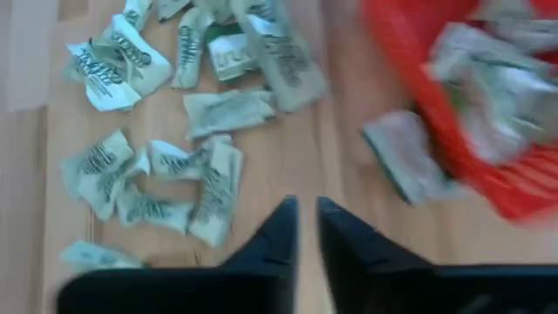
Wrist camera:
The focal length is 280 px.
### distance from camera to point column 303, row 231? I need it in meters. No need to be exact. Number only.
0.16

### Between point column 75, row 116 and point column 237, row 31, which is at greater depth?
point column 75, row 116

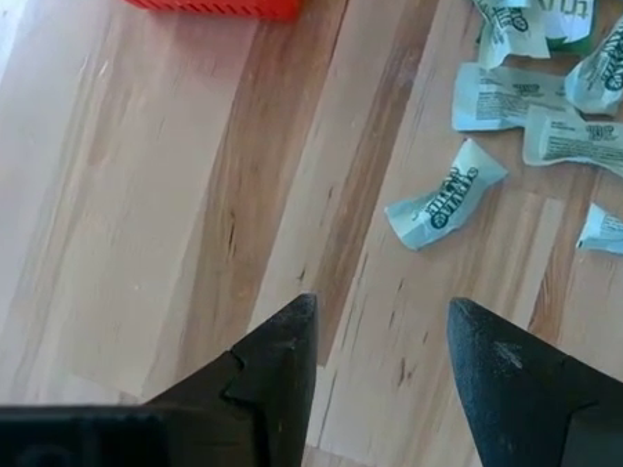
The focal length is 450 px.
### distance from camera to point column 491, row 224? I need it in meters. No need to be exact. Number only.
0.21

